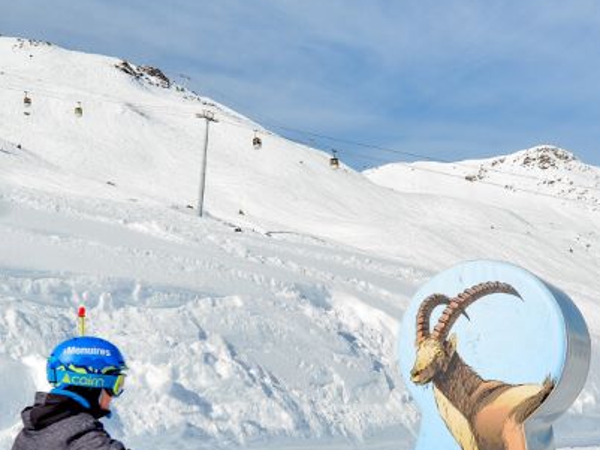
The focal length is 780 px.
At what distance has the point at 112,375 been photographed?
4595 mm

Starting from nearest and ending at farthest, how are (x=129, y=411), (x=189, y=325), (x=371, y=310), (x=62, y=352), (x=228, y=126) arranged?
(x=62, y=352) < (x=129, y=411) < (x=189, y=325) < (x=371, y=310) < (x=228, y=126)

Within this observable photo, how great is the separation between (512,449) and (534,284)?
1.22 metres

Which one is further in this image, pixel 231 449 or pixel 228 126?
pixel 228 126

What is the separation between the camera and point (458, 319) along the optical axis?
6148 millimetres

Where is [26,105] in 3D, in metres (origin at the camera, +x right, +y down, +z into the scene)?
(-21.10, -8.97, 59.56)

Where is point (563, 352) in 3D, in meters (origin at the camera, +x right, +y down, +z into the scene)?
(1.84, 0.92, 5.53)

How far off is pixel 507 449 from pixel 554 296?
1.17 meters

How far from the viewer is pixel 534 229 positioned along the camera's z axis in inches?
2493

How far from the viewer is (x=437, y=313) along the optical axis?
6284mm

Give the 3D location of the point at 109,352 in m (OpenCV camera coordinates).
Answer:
(-1.18, 0.79, 4.65)

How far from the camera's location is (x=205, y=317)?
12699mm

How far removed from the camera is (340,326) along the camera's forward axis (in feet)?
49.7

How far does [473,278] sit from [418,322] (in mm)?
555

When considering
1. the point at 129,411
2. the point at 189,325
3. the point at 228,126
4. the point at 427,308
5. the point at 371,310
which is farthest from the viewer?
the point at 228,126

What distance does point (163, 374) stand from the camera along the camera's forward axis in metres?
10.8

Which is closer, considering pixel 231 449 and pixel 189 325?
pixel 231 449

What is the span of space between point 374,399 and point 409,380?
711 cm

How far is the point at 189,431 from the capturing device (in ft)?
33.0

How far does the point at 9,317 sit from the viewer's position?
10.5 meters

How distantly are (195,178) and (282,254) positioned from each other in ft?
105

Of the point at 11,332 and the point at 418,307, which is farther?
the point at 11,332

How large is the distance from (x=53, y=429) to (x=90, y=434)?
252 mm
